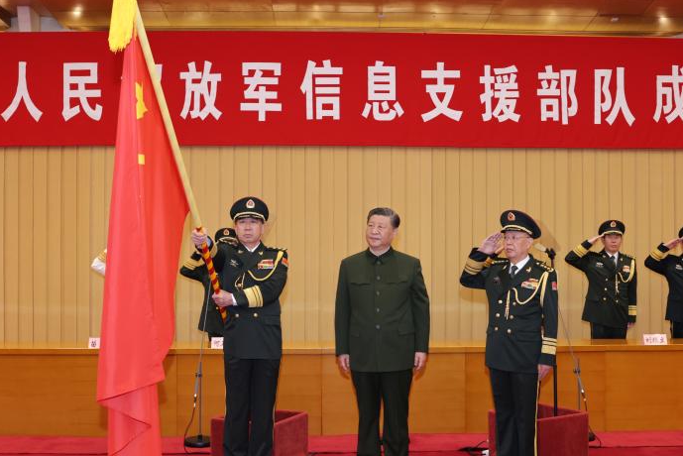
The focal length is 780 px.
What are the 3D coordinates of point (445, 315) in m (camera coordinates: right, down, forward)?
(0.96, 0.81, 7.12)

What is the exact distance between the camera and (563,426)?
4259mm

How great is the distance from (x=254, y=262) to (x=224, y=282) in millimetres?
178

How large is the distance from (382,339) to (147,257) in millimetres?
1264

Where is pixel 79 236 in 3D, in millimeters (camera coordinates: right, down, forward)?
(-2386, 82, 7208)

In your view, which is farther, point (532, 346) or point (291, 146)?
point (291, 146)

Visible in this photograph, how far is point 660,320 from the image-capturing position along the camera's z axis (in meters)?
7.13

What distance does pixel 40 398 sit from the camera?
5115 mm

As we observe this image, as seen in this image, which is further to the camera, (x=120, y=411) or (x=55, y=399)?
(x=55, y=399)

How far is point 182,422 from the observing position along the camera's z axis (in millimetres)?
5061

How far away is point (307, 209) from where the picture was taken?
7.17 meters

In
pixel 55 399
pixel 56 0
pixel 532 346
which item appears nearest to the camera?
pixel 532 346

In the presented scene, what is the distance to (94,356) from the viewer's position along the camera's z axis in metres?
5.09

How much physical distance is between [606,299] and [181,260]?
361 centimetres

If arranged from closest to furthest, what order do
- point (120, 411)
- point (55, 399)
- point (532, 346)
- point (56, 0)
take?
point (120, 411) < point (532, 346) < point (55, 399) < point (56, 0)

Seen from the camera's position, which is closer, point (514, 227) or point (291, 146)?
point (514, 227)

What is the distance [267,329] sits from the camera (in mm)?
3802

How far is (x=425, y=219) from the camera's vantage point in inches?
282

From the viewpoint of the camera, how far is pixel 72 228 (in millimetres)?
7207

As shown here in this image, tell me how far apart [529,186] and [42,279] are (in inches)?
179

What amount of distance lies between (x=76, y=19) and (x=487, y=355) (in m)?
5.26

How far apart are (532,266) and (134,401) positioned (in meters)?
2.04

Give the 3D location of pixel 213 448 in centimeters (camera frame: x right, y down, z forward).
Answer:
(-70, 121, 424)
